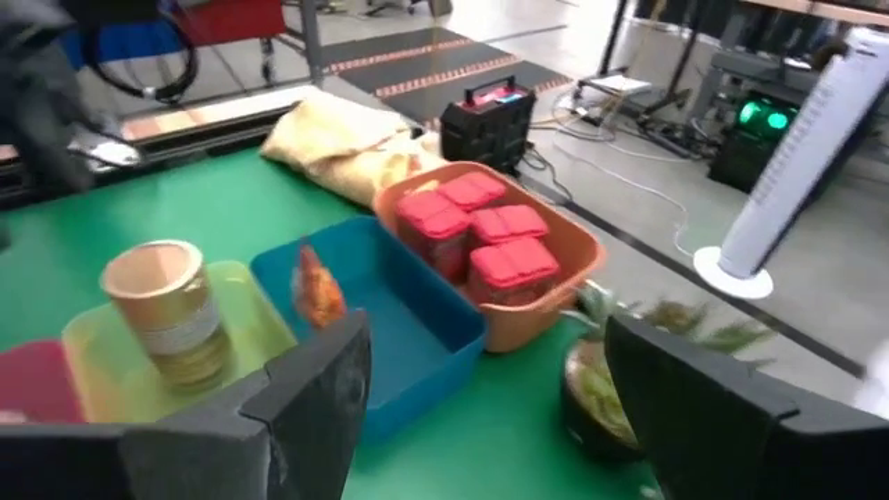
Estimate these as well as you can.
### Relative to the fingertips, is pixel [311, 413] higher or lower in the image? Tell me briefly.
In the image, pixel [311, 413] appears lower than the fingertips.

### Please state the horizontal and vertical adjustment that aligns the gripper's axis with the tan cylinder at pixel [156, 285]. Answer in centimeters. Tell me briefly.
Move the gripper 20.7 centimeters left and 7.1 centimeters down.

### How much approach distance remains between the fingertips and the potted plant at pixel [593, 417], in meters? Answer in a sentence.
Only counting the approach direction, the potted plant at pixel [593, 417] is forward of the fingertip plane by 0.151 meters.

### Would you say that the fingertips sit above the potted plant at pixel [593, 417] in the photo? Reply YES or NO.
YES.

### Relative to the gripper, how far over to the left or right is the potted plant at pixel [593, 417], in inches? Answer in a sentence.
The left-right offset of the potted plant at pixel [593, 417] with respect to the end effector is 3.4 inches right.

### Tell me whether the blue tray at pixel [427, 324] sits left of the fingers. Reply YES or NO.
YES

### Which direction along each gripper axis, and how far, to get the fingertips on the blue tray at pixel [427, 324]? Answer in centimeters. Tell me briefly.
You'd move 3.1 centimeters left, 15.5 centimeters down and 27.9 centimeters forward.

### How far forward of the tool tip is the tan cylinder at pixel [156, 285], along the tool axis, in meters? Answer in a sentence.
Along where the gripper points, the separation between its tips and the tan cylinder at pixel [156, 285] is 0.180 meters.

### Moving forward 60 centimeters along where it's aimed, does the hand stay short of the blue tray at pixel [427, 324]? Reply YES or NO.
NO

